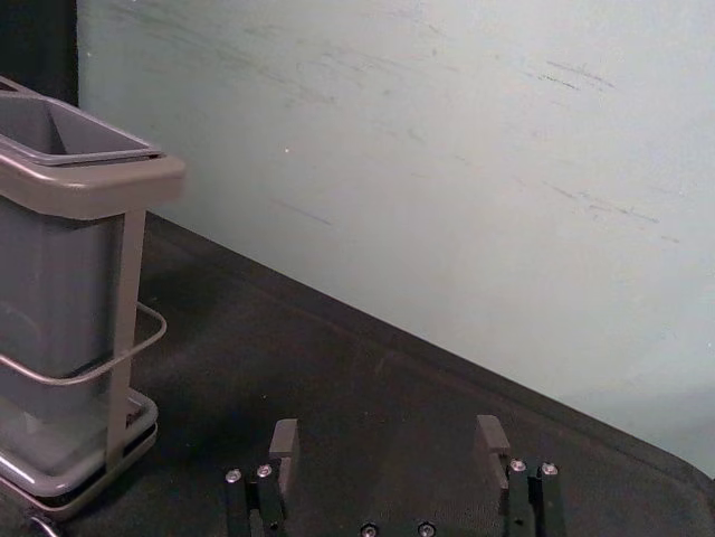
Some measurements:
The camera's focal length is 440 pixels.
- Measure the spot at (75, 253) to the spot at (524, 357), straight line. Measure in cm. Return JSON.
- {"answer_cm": 68.8}
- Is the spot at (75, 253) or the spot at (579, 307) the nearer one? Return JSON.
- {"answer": "spot at (75, 253)"}
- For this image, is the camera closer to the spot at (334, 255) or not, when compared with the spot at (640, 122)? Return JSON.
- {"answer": false}
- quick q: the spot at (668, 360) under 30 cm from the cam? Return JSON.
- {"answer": false}
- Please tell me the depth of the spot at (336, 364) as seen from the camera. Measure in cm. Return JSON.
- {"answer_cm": 34.8}
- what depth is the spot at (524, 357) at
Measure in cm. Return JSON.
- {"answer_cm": 71.0}
